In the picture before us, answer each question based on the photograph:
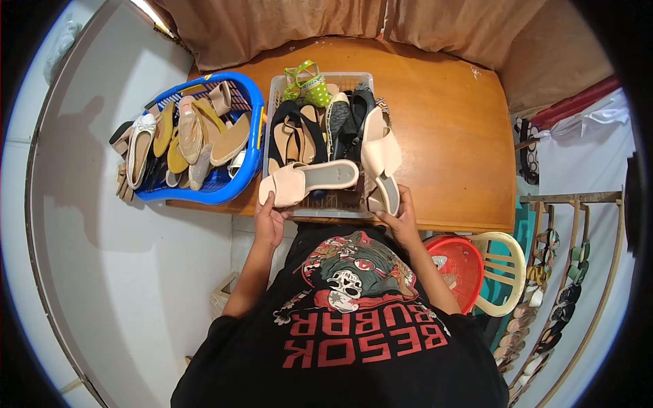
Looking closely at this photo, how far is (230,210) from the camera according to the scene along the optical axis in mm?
764

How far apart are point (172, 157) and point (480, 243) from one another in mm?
1716

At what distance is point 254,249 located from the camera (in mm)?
448

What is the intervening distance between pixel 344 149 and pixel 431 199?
366 millimetres

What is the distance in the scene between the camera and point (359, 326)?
0.698ft

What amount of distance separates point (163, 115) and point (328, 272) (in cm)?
77.2

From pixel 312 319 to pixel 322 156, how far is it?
41.7cm

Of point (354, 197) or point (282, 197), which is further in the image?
point (354, 197)

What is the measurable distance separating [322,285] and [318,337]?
0.303ft

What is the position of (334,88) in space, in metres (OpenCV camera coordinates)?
(0.041, -0.355, 0.569)

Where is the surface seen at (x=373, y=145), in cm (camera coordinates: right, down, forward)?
(9.7, -11.1, 37.1)

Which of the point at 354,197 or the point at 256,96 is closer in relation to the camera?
the point at 256,96

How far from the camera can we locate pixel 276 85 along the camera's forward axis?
1.882ft

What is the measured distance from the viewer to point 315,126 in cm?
54.3

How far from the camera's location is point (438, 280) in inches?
15.29

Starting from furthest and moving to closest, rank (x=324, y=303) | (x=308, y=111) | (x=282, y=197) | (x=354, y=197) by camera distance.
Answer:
(x=354, y=197)
(x=308, y=111)
(x=282, y=197)
(x=324, y=303)

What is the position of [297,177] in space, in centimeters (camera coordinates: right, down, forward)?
(-5.1, -5.9, 45.2)

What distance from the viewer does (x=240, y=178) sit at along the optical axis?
1.686 feet

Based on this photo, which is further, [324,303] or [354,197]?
[354,197]

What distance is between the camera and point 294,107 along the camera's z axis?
555 mm

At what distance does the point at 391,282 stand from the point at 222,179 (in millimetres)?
681

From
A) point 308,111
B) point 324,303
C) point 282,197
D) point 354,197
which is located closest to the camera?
point 324,303

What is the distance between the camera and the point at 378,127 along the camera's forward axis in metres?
0.384
